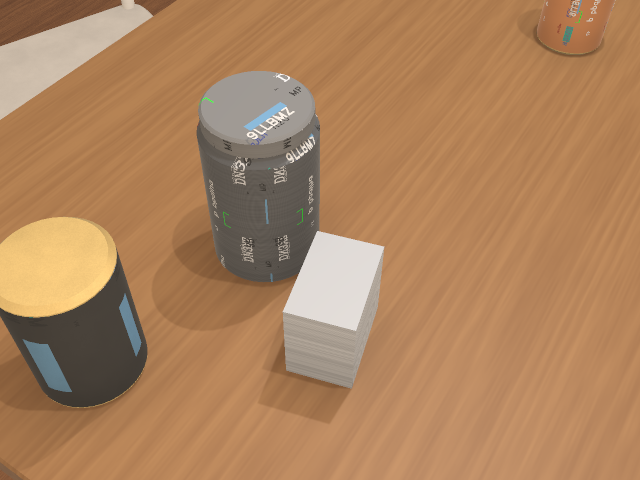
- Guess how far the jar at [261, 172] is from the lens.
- 44.6 centimeters
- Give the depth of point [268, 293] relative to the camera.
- 52.9 centimeters
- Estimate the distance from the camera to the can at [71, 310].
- 39.0 centimeters
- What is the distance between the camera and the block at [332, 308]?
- 43.6 centimeters
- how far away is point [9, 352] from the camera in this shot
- 49.4 centimeters
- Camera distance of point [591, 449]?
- 44.9 centimeters
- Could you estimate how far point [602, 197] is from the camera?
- 59.7 centimeters
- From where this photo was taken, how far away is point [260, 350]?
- 49.6 centimeters
